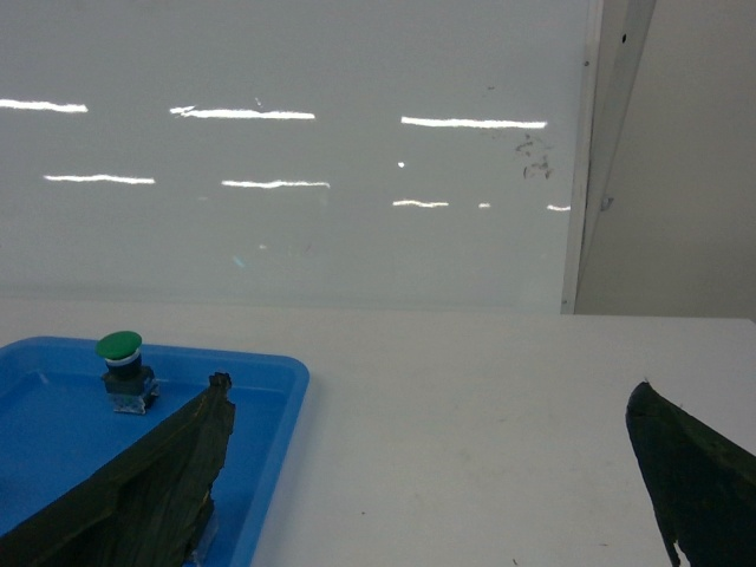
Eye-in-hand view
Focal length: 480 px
The green-capped button sits 42 cm from the camera.
Aligning the TCP with the green-capped button requires a shift to the left.
